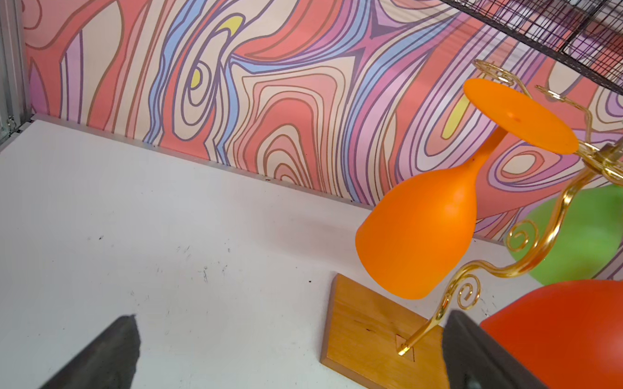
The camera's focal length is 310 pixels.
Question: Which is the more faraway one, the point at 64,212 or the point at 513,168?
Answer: The point at 513,168.

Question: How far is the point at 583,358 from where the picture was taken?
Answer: About 0.23 m.

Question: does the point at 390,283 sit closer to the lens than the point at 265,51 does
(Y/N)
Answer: Y.

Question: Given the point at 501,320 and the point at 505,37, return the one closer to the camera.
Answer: The point at 501,320.

